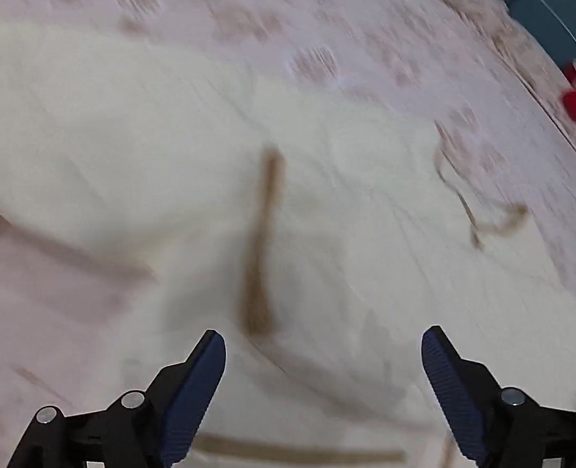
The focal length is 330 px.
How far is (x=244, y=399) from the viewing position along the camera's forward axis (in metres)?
0.16

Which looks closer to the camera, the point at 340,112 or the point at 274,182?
the point at 274,182

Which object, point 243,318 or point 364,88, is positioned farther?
point 364,88

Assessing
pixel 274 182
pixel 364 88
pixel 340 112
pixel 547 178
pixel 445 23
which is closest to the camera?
pixel 274 182

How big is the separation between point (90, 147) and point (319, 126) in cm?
19.4

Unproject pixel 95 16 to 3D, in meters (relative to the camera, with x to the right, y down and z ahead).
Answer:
(-0.199, -0.216, 0.236)

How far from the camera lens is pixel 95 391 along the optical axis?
5.64 inches

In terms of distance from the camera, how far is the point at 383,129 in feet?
1.04

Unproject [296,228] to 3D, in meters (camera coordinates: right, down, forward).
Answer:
(0.005, -0.003, 0.217)

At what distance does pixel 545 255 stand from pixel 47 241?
55.0cm

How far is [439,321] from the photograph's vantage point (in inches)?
9.31

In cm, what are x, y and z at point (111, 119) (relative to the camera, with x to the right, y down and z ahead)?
(-13.3, -8.4, 21.0)

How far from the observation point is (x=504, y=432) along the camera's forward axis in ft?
0.18

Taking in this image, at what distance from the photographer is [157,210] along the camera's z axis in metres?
0.20

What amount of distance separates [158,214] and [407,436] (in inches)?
8.71

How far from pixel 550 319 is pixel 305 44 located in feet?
1.57

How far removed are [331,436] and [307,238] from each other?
127mm

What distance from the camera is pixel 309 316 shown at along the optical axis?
0.19 meters

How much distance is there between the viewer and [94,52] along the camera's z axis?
22.3cm

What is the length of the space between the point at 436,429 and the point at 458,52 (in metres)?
0.78

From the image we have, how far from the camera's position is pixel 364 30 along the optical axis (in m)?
0.44

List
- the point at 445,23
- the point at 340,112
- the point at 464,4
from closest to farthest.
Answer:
1. the point at 340,112
2. the point at 445,23
3. the point at 464,4

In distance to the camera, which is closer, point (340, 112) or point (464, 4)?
point (340, 112)
